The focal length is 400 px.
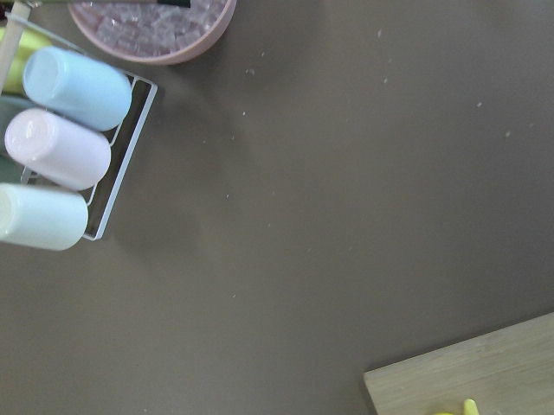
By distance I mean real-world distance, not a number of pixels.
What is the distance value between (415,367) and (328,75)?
14.70 inches

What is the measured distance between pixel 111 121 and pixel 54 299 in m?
0.285

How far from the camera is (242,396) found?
0.530m

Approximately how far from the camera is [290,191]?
512 mm

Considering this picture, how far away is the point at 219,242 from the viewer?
0.526 m

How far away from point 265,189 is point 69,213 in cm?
22.6

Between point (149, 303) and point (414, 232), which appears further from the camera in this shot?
point (149, 303)

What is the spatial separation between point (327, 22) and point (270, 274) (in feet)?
1.067

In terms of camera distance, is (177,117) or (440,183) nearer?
(440,183)

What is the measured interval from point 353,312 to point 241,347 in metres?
0.154

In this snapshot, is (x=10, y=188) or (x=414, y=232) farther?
(x=414, y=232)

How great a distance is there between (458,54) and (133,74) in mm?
406

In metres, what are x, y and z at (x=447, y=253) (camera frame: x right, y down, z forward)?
(0.207, 0.054, 0.491)

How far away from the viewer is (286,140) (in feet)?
1.675

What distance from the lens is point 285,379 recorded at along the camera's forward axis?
522 mm

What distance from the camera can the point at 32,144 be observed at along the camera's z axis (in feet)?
1.247

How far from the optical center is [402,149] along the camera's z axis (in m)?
0.493

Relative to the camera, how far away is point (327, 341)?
1.684 ft

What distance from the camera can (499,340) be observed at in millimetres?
475

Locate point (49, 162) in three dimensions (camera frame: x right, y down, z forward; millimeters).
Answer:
(-222, -46, 391)

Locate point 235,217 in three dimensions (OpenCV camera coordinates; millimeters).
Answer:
(-55, 10, 523)
